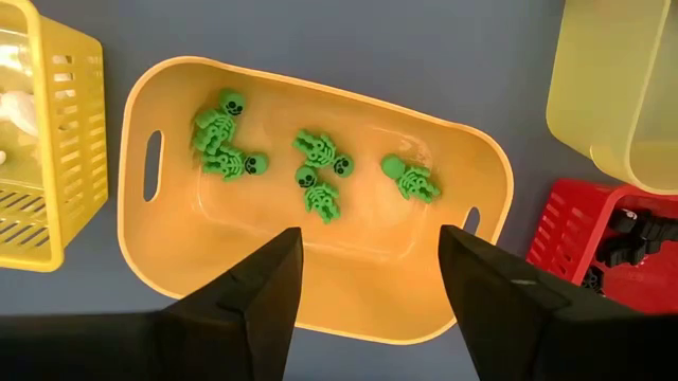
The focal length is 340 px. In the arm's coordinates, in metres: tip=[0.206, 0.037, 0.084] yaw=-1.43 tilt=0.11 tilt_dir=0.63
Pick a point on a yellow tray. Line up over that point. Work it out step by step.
Yellow tray: at (373, 294)
Where the gripper would land: (364, 182)
Error right in the image: about 0.005 m
Error up in the image: about -0.053 m
Image right, in the arm's axes = (cos(yaw), sin(yaw)) = (cos(-1.43), sin(-1.43)) = (0.140, -0.990)
Image up, in the arm's axes = (-sin(yaw), cos(yaw)) = (0.990, 0.140)
Move = error right * image right + error up * image up = 0.005 * (0.140, -0.990) + (-0.053) * (0.990, 0.140) = (-0.052, -0.012) m
Goal = tip + move = (0.206, 0.037) + (-0.052, -0.012) = (0.154, 0.025) m
Length of the move = sqrt((-0.052)^2 + (-0.012)^2) = 0.053 m
Already lined up (within 0.02 m)? 0.053 >= 0.02, so no
